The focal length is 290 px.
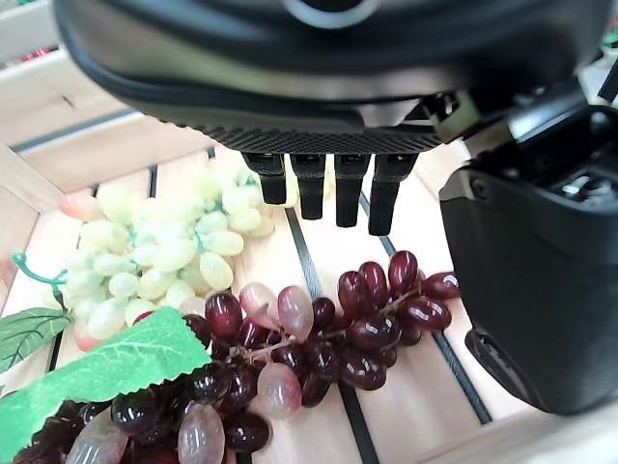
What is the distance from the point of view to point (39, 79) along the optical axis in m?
0.247

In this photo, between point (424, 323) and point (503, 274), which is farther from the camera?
point (424, 323)

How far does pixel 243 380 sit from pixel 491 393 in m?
0.132

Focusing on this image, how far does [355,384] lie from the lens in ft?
0.524

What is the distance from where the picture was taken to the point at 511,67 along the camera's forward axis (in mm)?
44

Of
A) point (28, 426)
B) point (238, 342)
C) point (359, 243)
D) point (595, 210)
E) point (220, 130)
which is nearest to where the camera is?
point (595, 210)

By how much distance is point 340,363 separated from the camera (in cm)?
16.3

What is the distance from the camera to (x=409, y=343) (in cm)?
17.8

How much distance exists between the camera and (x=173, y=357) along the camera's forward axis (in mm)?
107

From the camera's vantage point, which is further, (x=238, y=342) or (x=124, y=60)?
(x=238, y=342)

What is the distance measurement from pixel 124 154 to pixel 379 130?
1.105ft

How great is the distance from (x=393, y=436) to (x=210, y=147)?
0.314 m

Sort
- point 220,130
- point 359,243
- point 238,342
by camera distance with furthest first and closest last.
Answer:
1. point 359,243
2. point 238,342
3. point 220,130

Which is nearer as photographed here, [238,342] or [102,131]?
[238,342]

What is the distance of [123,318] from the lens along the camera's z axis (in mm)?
190

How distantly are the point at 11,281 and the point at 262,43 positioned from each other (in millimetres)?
342

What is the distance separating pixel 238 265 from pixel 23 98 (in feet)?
0.803

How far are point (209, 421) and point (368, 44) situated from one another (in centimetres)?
15.7

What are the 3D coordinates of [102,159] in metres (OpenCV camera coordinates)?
(-0.234, -0.085, 0.309)

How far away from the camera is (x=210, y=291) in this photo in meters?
0.215

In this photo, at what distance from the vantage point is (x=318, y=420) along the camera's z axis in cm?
16.8

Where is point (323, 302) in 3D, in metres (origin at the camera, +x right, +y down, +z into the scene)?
(-0.001, 0.037, 0.179)

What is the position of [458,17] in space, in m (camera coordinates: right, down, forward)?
(0.017, -0.029, 0.039)
